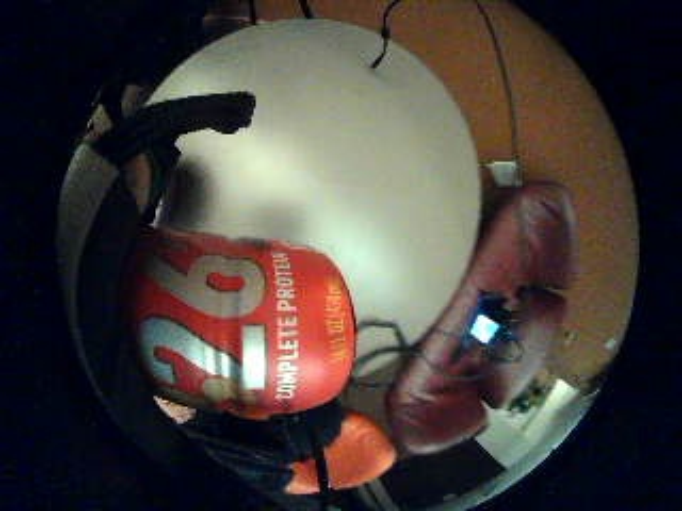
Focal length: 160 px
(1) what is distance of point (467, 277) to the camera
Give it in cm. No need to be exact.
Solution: Approximately 35 centimeters.
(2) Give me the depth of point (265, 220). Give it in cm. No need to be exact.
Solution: Somewhere near 22 centimeters.
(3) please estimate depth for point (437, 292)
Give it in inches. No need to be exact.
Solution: The camera is 13 inches from point (437, 292).
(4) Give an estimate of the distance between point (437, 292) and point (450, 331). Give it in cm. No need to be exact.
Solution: Somewhere around 14 centimeters.
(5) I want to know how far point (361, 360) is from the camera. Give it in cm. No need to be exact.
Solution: About 31 centimeters from the camera.
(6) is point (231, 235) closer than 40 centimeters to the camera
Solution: Yes.
